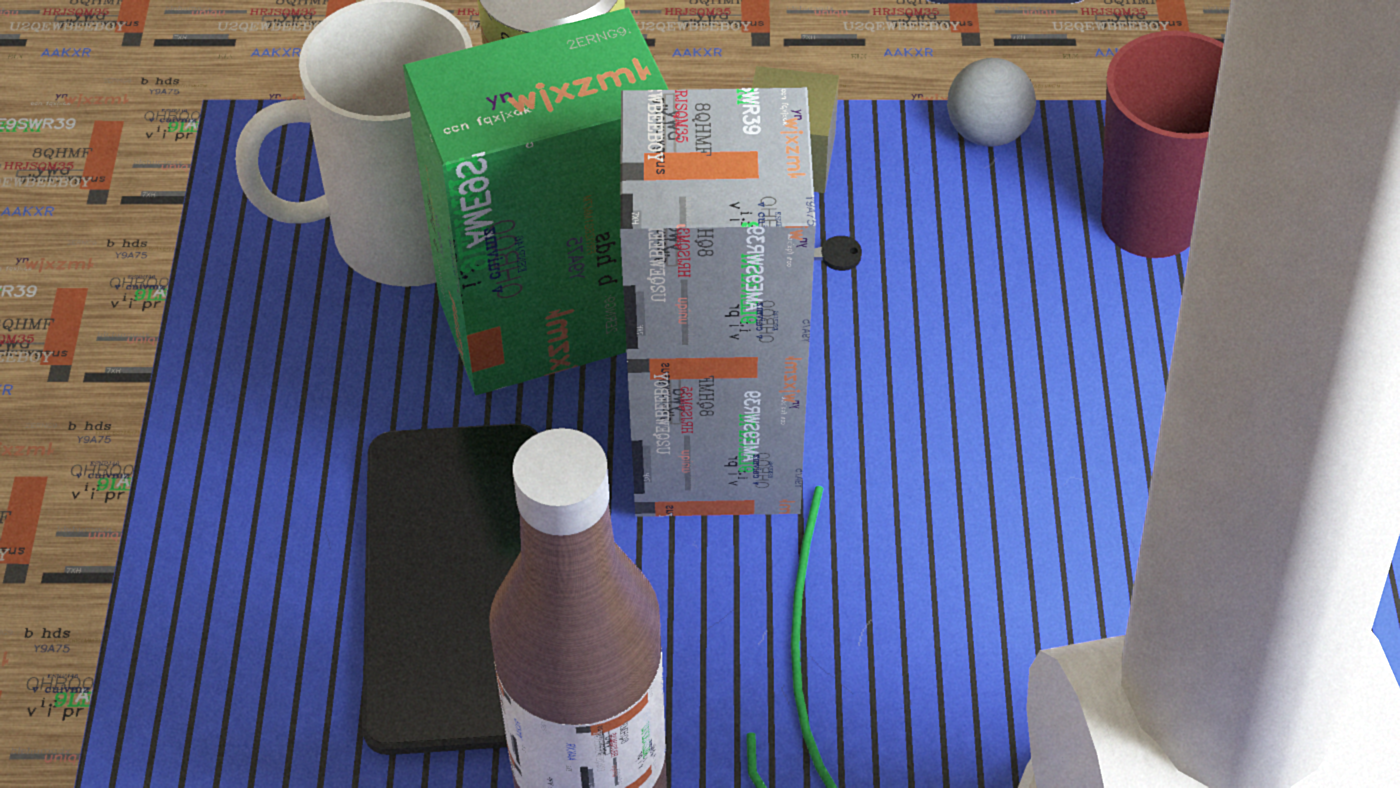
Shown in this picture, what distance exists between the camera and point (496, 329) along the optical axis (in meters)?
0.999

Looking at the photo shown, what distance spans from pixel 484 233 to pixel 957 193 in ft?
0.873

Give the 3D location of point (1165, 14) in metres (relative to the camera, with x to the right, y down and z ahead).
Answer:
(0.488, -0.398, 2.390)

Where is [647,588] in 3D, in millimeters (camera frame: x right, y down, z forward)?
(-18, 68, 797)

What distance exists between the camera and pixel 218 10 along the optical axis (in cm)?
240.3

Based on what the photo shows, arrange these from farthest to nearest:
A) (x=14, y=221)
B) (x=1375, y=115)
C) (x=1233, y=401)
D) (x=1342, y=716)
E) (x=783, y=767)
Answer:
(x=14, y=221) → (x=783, y=767) → (x=1342, y=716) → (x=1233, y=401) → (x=1375, y=115)

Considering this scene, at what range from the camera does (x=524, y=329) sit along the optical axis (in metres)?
1.006

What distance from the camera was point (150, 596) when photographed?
0.969 metres

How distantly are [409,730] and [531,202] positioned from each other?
22.1 cm

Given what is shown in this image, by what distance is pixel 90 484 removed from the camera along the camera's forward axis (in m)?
2.042

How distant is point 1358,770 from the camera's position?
769mm

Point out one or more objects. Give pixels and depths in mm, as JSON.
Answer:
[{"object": "key", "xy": [839, 253], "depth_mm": 1076}, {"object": "cup", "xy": [1151, 156], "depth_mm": 1013}]

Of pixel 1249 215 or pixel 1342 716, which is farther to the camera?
pixel 1342 716

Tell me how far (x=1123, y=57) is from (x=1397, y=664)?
29.4 centimetres

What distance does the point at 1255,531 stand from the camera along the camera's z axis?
0.670m

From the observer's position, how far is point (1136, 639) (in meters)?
0.753

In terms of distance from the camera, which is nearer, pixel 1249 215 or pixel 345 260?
pixel 1249 215

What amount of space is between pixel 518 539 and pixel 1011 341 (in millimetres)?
248
